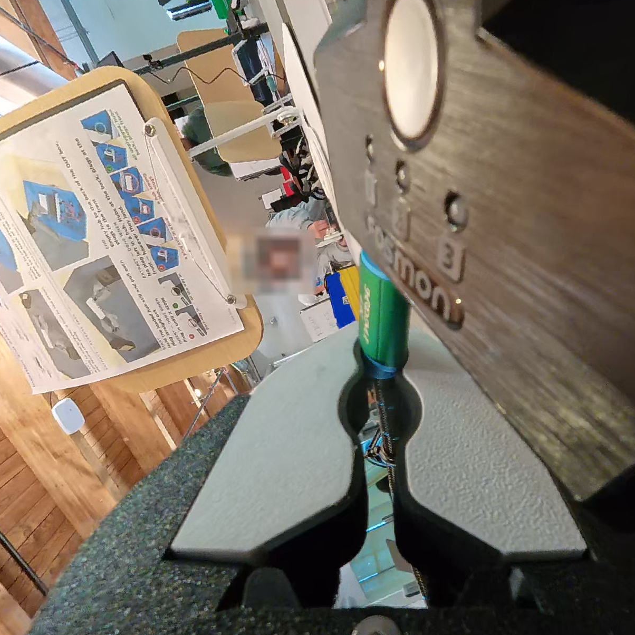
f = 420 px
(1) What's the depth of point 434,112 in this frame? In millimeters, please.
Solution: Around 47 millimeters.
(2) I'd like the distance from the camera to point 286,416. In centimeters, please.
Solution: 8.9 centimeters from the camera.
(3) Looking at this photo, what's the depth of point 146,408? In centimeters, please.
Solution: It's roughly 476.1 centimeters from the lens.
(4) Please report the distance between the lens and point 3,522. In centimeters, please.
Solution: 311.2 centimeters, roughly.
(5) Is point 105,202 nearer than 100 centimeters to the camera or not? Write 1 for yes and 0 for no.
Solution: 1
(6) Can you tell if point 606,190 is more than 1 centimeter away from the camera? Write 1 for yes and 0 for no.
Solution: 1
